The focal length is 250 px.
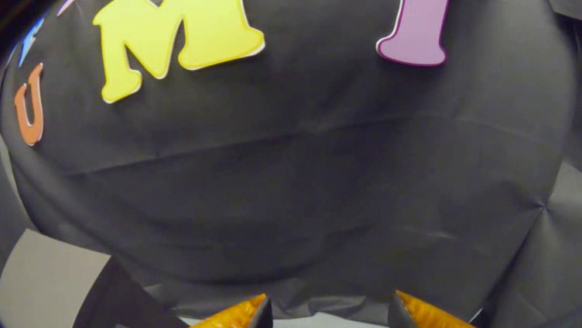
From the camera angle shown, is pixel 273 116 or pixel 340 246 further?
pixel 340 246

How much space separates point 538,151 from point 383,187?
35.3 cm

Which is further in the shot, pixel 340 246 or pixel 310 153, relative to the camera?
pixel 340 246

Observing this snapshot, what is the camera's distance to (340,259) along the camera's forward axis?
64.4cm

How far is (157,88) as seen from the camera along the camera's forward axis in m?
0.407

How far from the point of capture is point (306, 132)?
0.454 meters

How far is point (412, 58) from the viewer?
0.353 metres

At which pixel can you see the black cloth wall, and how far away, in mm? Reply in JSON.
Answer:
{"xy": [329, 176], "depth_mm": 501}

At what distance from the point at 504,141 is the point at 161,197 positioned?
2.522 feet

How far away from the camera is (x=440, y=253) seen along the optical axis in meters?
0.508

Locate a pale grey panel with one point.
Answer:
[38,292]

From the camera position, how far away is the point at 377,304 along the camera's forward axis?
68.4 cm

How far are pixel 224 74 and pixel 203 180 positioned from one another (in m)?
0.260

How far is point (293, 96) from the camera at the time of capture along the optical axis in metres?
0.414

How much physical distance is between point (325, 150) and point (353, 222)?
8.87 inches

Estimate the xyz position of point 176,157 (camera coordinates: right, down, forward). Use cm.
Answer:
(-24.8, -2.4, 49.5)

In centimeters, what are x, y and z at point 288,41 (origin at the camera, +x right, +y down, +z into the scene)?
(-1.5, -23.0, 35.9)

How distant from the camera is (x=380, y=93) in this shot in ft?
1.316
